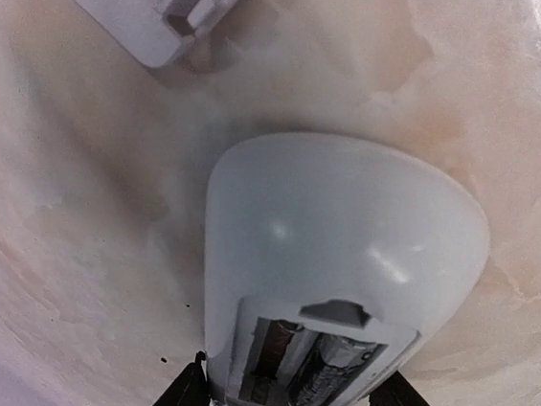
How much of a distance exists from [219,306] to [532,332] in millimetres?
89

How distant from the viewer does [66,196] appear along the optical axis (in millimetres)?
75

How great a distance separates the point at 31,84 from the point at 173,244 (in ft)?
0.163

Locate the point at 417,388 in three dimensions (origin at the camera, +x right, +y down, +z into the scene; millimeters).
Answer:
(52, 66, 99)

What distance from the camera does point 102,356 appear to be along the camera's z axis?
138 millimetres

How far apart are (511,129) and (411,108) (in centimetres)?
1.8

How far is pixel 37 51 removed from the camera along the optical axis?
0.173 ft

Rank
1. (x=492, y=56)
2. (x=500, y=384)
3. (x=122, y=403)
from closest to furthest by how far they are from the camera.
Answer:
(x=492, y=56)
(x=500, y=384)
(x=122, y=403)

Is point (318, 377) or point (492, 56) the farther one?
point (318, 377)

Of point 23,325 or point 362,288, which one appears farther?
point 23,325

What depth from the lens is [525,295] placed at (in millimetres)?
65

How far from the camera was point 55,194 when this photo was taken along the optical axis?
76 mm

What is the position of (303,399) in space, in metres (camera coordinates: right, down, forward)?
(0.008, 0.048, 0.073)

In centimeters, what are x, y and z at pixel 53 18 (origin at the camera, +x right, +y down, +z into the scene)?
(-4.1, -3.5, 4.8)

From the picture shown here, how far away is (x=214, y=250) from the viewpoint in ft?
0.195

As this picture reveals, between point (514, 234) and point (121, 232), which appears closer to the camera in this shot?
point (514, 234)

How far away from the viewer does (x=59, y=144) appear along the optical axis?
0.215ft

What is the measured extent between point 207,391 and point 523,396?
0.422 ft

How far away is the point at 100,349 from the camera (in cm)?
13.2

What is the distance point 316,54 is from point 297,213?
0.024m

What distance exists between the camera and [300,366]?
0.222 ft

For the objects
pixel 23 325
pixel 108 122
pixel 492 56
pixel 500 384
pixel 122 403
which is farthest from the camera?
pixel 122 403

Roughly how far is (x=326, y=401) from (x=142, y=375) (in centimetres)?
10.7
